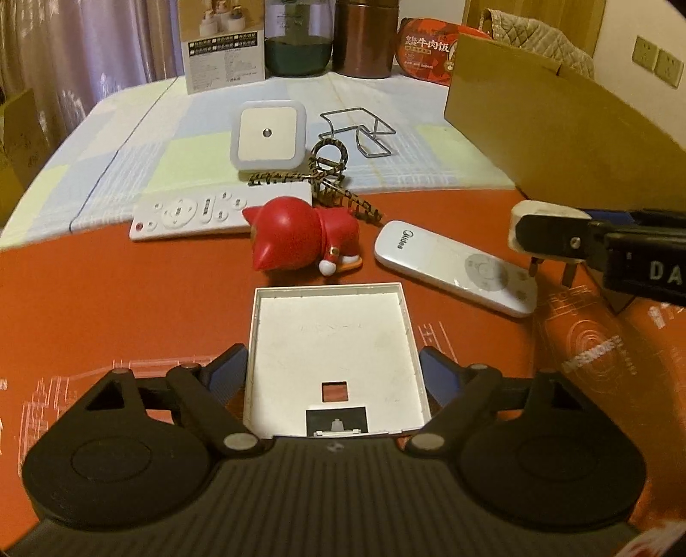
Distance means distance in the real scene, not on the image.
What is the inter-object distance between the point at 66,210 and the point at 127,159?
3.66 inches

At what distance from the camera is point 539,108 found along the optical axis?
223mm

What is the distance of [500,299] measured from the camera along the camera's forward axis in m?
0.180

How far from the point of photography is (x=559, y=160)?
0.729 ft

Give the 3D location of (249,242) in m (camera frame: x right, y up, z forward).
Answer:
(-0.061, 0.022, 0.219)

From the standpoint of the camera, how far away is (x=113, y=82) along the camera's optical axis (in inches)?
38.68

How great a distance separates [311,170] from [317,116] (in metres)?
0.156

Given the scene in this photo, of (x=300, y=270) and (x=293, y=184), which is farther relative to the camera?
(x=293, y=184)

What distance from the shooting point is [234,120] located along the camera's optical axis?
0.246m

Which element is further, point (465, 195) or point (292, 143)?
point (465, 195)

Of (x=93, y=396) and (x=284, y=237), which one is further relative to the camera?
(x=284, y=237)

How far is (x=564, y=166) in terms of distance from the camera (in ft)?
0.715

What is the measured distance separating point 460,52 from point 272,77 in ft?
1.014

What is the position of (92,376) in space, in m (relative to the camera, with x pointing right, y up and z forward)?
(-0.146, -0.062, 0.144)

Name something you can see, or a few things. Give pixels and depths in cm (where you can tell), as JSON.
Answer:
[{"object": "night light", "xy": [268, 135], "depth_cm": 25.0}, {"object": "red cat figurine", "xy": [300, 236], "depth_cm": 18.0}, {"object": "white square cover plate", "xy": [330, 326], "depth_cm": 16.6}, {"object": "wire rack", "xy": [360, 133]}, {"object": "Midea remote", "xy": [455, 266], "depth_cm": 19.6}, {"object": "leopard hair clip", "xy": [330, 172], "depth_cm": 24.1}]

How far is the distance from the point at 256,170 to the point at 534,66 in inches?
10.83

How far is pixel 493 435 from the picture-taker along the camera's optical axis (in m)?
0.057

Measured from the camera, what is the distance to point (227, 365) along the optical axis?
0.121 meters
